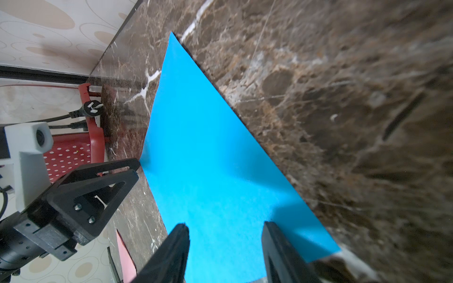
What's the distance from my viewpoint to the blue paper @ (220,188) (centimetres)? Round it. 12
